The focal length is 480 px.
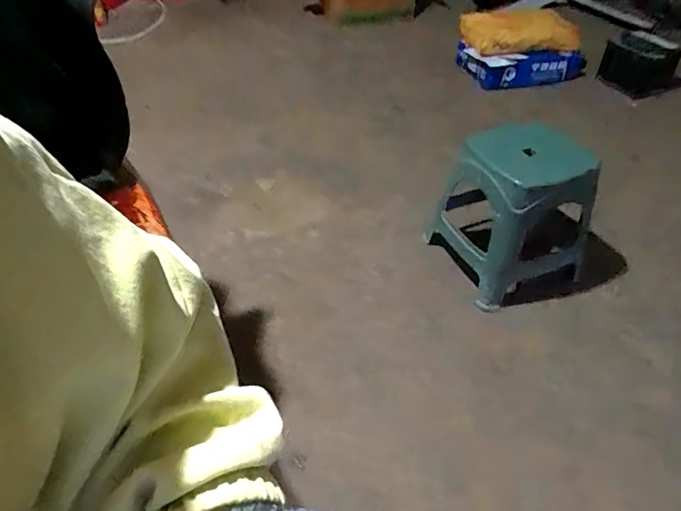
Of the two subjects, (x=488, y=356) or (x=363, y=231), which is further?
(x=363, y=231)

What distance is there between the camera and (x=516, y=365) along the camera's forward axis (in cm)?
104.2

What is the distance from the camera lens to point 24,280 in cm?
19.7

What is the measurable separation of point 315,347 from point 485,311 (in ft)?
1.40

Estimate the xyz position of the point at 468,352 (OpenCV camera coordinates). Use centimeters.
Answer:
(28.7, 21.6, 106.6)

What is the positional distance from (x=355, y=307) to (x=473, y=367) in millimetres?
317

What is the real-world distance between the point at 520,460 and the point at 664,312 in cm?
54.7

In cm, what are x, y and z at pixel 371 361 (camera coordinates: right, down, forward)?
(7.1, 24.0, 107.5)

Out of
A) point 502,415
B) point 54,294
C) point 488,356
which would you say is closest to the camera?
point 54,294

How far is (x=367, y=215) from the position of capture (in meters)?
1.56

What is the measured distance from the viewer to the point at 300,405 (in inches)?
39.11

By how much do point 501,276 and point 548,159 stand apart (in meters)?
0.29

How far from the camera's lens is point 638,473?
90.0 centimetres

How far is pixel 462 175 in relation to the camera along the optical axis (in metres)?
1.14

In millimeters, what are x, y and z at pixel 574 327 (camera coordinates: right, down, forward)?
(546, 169, 1114)

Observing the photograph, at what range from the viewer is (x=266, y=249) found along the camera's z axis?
129.9 centimetres

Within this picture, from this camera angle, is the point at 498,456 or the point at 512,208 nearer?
the point at 498,456

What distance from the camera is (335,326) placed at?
1155 mm

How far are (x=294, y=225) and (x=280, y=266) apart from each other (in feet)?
0.72

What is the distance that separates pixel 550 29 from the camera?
1.68 meters

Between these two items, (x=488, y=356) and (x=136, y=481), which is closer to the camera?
(x=136, y=481)

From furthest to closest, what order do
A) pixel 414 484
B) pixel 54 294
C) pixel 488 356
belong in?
1. pixel 488 356
2. pixel 414 484
3. pixel 54 294

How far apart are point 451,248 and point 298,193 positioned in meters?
0.52
